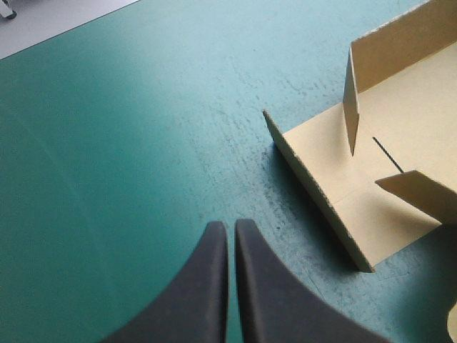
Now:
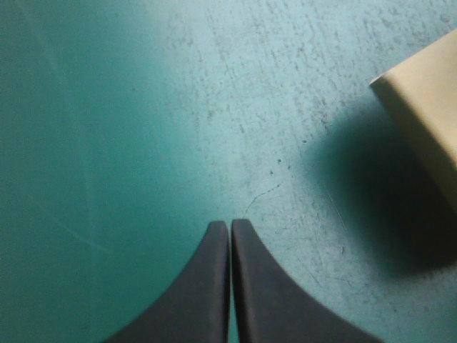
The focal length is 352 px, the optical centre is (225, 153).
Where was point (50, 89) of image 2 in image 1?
[76, 218]
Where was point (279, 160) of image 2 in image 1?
hidden
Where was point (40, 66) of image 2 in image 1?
[68, 201]
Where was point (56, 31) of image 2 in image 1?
[78, 171]
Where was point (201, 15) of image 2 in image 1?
[185, 140]
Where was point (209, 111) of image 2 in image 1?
[199, 215]
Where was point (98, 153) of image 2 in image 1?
[116, 264]
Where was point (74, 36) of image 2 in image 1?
[92, 173]
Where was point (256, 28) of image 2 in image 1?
[228, 142]
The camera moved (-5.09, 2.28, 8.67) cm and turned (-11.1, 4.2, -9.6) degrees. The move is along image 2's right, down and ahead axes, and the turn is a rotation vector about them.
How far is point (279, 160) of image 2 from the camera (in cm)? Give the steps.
Same point in image 1: hidden, so can't triangulate
Estimated depth: about 32.1 cm
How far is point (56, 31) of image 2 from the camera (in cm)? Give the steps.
Same point in image 1: (78, 171)
Lens distortion: small
Without the rotation = (78, 171) rotated by (11.1, -4.2, 9.6) degrees = (49, 74)
Disparity in y = 74 - 31 = 43 px
Pixels from centre = 74 - 153 = -79 px
Depth = (focal length * move down - pixels from centre * move ahead) / disparity = (352 * 2.28 - (-79) * 8.67) / 43 = (802.56 - (-684.93)) / 43 = 1487.49 / 43 = 34.6 cm
